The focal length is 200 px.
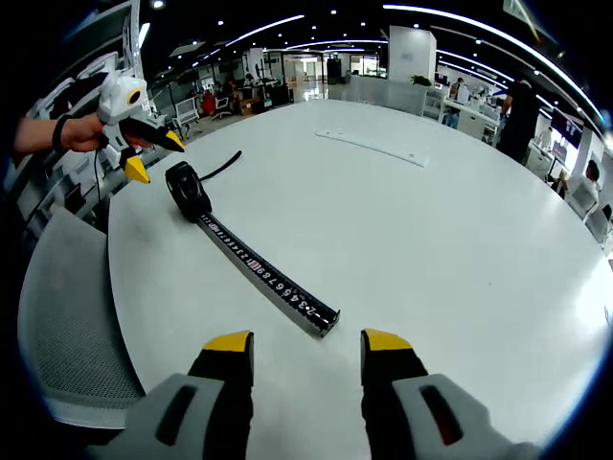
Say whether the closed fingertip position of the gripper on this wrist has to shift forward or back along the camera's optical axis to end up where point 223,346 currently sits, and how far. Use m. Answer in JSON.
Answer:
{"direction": "back", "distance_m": 0.042}

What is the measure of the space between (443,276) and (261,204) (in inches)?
10.77

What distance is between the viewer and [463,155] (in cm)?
44.2

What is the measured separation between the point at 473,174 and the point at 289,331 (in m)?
0.52

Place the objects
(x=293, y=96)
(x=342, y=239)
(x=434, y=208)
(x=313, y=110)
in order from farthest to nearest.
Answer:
1. (x=293, y=96)
2. (x=313, y=110)
3. (x=434, y=208)
4. (x=342, y=239)

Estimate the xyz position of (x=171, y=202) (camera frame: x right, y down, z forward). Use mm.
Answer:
(-280, -70, 338)

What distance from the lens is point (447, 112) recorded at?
79.98 inches

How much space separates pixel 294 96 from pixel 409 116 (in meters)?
4.93

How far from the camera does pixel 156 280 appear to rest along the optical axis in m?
0.21

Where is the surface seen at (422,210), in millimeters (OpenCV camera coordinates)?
(174, -42, 277)

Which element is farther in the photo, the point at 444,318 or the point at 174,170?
the point at 174,170

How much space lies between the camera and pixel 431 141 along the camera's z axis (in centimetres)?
50.1

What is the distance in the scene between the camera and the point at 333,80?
437.9cm

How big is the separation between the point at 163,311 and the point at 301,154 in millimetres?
392

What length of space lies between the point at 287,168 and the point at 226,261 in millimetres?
228

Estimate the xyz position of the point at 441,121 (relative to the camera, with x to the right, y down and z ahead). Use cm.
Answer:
(180.8, -160.4, 202.7)

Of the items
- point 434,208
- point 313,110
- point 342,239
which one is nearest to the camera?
point 342,239

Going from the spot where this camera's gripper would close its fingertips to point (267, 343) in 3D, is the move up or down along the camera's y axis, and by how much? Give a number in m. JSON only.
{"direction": "down", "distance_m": 0.036}

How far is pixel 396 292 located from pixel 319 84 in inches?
241.04

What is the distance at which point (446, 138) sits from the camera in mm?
540

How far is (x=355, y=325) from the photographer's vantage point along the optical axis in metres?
0.17

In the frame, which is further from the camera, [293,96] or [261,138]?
[293,96]

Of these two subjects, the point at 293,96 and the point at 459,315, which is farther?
the point at 293,96

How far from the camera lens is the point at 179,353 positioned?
152 mm

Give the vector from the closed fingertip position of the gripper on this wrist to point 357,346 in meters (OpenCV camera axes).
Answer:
(0.038, 0.036, 0.034)

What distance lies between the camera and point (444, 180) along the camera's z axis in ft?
1.10

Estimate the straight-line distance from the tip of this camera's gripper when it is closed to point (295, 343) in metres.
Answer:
0.06
